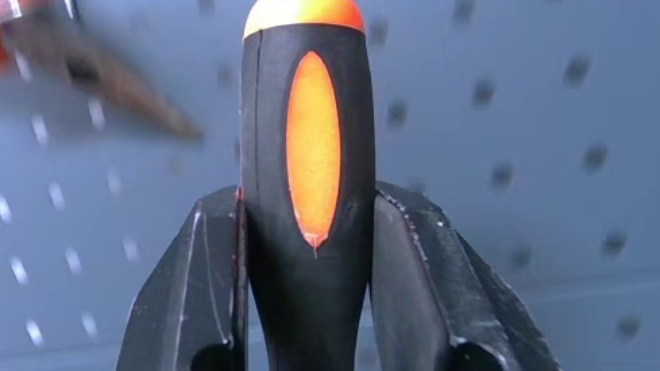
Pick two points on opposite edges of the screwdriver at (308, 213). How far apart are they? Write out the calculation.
Physical span ≈ 2.0 cm
Edge pixels: (247, 213), (371, 213)
Span in the image = 371 - 247 = 124 px
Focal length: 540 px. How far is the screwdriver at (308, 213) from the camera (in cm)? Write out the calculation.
Distance = focal length × physical span / span in the image = 540 × 2.0 / 124 = 8.7 cm
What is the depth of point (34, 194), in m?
0.169
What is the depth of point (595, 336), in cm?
15.4
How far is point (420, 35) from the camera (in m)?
0.150
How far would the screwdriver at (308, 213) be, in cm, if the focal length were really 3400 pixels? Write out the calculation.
Distance = focal length × physical span / span in the image = 3400 × 2.0 / 124 = 54.8 cm
